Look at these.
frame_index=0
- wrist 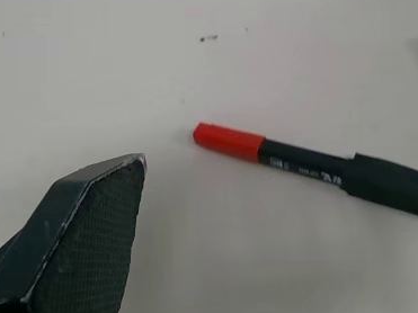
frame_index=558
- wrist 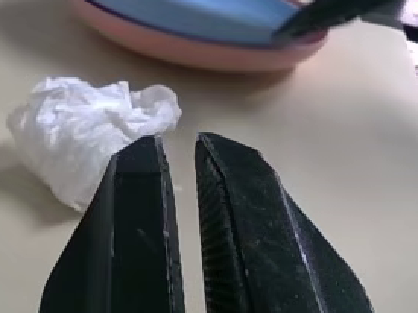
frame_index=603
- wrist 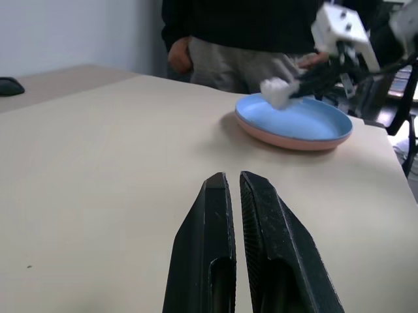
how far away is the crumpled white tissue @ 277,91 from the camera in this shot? 35.9 centimeters.
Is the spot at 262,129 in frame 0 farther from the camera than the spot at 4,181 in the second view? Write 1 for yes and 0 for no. 0
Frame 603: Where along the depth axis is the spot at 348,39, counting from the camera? 26.3 centimeters.
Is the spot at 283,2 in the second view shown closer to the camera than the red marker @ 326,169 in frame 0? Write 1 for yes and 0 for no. 0
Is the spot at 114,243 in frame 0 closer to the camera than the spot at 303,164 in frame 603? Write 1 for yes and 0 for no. 1
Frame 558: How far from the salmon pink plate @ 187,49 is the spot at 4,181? 13.2 centimeters.
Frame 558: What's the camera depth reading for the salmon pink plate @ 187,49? 33.4 centimeters.
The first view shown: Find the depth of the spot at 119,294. 8.7 centimeters.
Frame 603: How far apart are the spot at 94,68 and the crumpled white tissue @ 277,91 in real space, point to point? 64.9 centimeters.
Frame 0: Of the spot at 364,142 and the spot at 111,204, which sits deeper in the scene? The spot at 364,142.
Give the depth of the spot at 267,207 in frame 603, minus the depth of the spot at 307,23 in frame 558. -26.0 centimeters.
